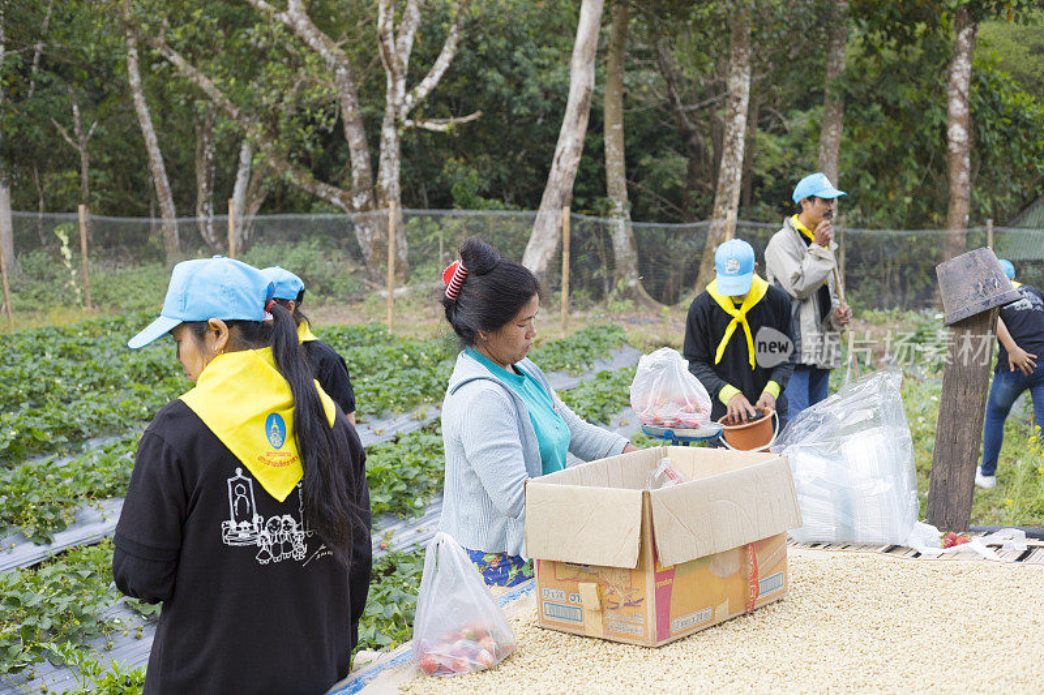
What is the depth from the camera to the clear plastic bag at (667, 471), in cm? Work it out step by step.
Edges: (647, 479), (683, 479)
True size across the line of sight ≈ 11.2 cm
Size in the image = 683 - 647 = 36 px
Focal length ≈ 990 px
Distance = focal length * true size / size in the image = 990 * 11.2 / 36 = 308.0 cm
